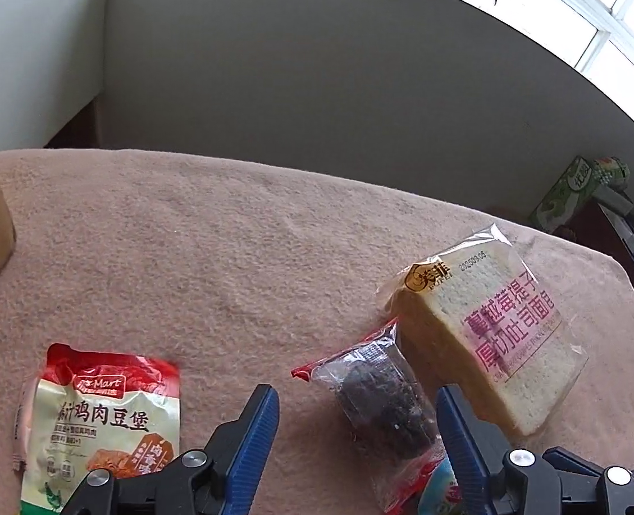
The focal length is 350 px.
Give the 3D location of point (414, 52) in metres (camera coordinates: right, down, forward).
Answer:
(0.169, -0.396, 0.556)

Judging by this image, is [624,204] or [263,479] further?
[624,204]

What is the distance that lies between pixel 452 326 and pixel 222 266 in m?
0.125

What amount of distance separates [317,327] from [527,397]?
11.6 cm

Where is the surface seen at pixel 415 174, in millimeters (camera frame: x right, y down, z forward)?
(222, -197, 763)

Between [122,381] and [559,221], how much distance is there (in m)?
0.946

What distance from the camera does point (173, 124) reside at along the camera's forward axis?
0.656 meters

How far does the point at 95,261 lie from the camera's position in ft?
0.557

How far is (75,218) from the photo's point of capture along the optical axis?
0.607 feet

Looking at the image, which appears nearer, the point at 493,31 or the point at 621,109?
the point at 493,31

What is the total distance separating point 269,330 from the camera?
16.9 centimetres

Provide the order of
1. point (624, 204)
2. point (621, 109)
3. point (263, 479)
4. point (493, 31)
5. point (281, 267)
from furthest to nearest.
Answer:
point (624, 204), point (621, 109), point (493, 31), point (281, 267), point (263, 479)

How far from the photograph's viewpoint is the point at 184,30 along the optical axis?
512 millimetres

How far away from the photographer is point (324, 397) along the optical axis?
0.497 feet

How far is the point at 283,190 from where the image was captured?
0.243 m

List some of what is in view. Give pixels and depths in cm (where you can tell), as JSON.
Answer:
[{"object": "red-and-white chicken snack pouch", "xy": [100, 429], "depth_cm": 10.4}, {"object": "pink cloth-covered table", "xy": [230, 265], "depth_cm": 19.0}, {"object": "grey partition wall", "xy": [336, 68], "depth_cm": 58.8}, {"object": "clear-wrapped dark cake", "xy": [382, 400]}, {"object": "wrapped toast loaf", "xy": [493, 344], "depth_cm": 15.2}, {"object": "green carton", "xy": [572, 192], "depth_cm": 69.2}]

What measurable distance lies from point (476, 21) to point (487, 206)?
0.488 metres

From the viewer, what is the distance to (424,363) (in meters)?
0.173
